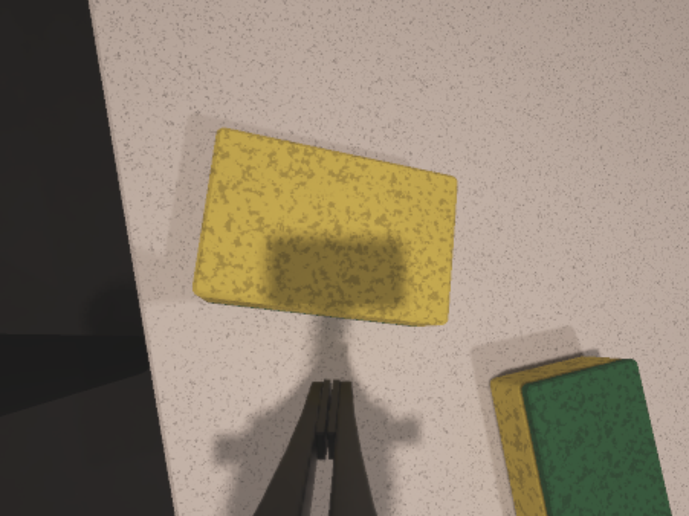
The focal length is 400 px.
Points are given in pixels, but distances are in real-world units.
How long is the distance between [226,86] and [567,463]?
24.3cm

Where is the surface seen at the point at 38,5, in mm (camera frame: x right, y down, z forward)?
(-715, -585, 1023)

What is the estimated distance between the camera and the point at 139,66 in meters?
0.201

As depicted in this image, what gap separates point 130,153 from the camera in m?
0.192

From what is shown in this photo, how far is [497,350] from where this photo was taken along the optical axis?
0.210m

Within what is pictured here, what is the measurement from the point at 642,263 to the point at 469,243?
11.9cm

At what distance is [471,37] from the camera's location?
246 mm

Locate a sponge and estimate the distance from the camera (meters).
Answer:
(324,232), 0.168 meters

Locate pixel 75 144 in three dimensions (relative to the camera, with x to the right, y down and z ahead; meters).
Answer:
(-0.621, -0.256, 0.974)

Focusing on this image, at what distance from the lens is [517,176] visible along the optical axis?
0.769 feet

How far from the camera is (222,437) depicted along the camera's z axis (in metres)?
0.175

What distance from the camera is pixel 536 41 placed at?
0.256 metres

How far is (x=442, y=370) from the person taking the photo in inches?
7.94

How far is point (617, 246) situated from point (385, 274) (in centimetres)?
16.7

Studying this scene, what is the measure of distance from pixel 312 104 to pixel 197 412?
162mm
